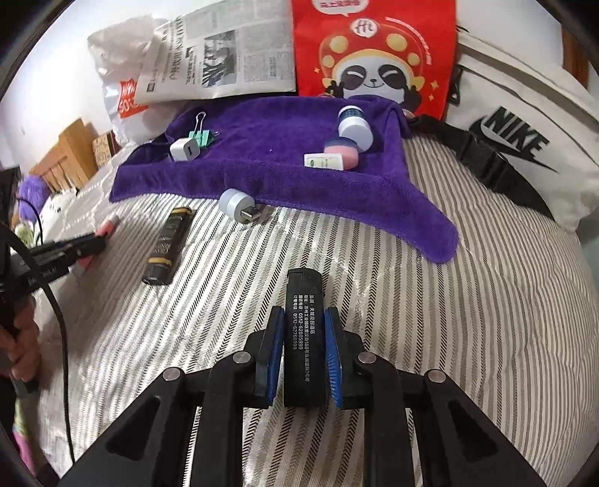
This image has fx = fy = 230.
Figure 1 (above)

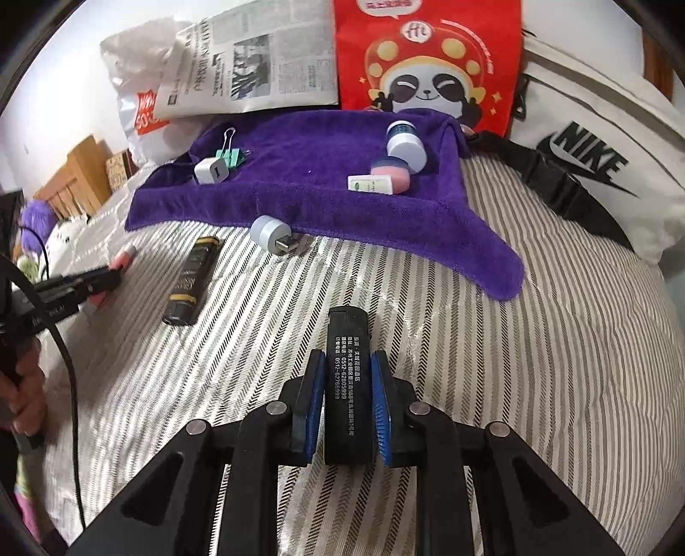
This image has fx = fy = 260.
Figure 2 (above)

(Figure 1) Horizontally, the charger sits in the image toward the left.
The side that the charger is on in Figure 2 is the left.
